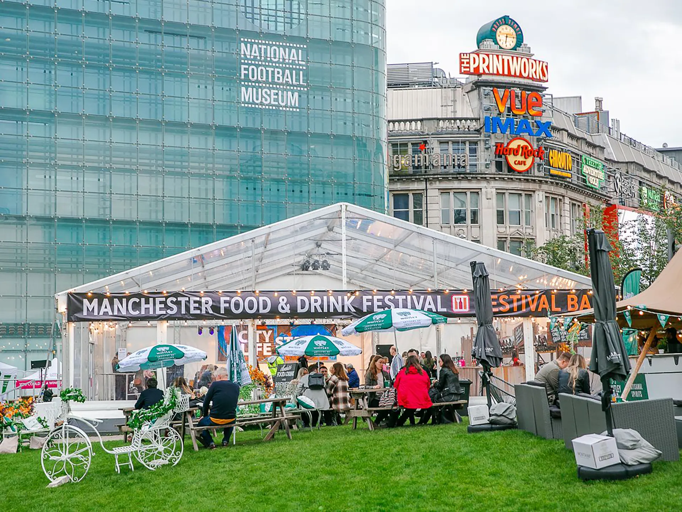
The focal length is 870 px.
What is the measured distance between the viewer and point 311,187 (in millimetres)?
42531

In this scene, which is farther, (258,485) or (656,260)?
(656,260)

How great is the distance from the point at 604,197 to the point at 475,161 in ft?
35.5

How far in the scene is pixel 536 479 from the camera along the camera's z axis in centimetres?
923

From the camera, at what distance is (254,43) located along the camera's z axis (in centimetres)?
4331

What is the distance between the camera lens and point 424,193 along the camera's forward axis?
5000 centimetres

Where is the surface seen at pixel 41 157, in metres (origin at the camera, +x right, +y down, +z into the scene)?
(-13.29, -4.35, 38.66)

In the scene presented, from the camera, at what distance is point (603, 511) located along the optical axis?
25.2 feet

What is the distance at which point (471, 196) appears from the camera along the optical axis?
50.0 m

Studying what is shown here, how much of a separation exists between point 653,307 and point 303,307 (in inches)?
401

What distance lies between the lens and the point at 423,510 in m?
8.45

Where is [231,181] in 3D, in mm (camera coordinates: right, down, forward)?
(-5205, -3530, 41594)

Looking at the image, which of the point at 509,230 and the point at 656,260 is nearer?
the point at 656,260

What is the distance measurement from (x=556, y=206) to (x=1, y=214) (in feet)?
101

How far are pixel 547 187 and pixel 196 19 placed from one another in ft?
72.6

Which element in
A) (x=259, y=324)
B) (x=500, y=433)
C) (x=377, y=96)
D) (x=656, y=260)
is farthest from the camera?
(x=377, y=96)

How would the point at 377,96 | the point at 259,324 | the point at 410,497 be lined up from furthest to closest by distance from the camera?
the point at 377,96
the point at 259,324
the point at 410,497

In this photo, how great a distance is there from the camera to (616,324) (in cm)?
973

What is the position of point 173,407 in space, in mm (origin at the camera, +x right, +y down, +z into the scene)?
(-2359, 2124, 12266)

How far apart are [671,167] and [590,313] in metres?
59.7

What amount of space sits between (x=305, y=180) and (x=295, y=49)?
6.96 m

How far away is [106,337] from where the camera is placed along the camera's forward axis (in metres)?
23.0

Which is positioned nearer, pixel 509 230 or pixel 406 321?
pixel 406 321
